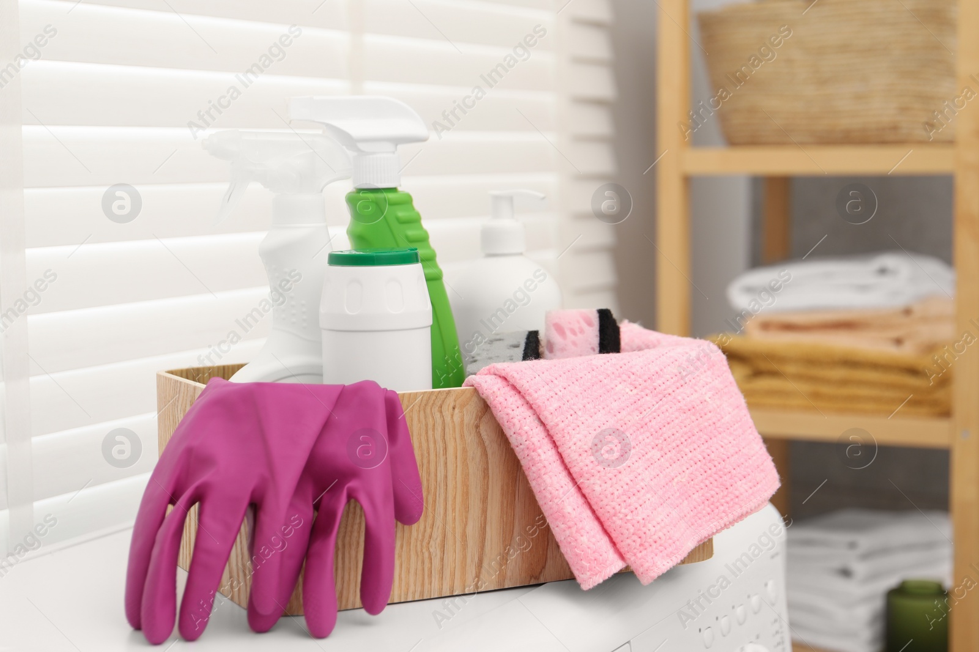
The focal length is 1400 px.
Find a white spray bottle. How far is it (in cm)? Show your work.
Position in the image: (286, 241)
Edge pixels: (280, 133), (294, 382)
Size in pixels = sqrt((294 - 280)**2 + (382 - 133)**2) = 249 px
Real size ~ 17.0 cm
Depth = focal length * real size / size in pixels = 1400 * 17.0 / 249 = 95.6 cm
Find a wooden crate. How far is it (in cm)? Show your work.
Position in the image: (446, 522)
Edge pixels: (161, 448), (709, 557)
Size in pixels = sqrt((709 - 161)**2 + (557 - 448)**2) = 559 px
Real size ~ 35.7 cm
Depth = focal length * real size / size in pixels = 1400 * 35.7 / 559 = 89.4 cm
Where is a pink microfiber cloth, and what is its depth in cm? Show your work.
Position in the image: (632, 448)
Edge pixels: (468, 384), (768, 498)
Size in pixels = sqrt((768 - 468)**2 + (498 - 384)**2) = 321 px
Real size ~ 20.6 cm
Depth = focal length * real size / size in pixels = 1400 * 20.6 / 321 = 89.8 cm
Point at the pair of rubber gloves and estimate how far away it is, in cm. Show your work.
Position in the image: (284, 496)
Edge pixels: (125, 590), (404, 420)
Size in pixels = sqrt((404 - 125)**2 + (590 - 420)**2) = 327 px
Real size ~ 19.7 cm
Depth = focal length * real size / size in pixels = 1400 * 19.7 / 327 = 84.3 cm
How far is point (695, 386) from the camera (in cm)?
94.5
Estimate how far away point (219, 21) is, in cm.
119.1
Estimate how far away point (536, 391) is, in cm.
88.4
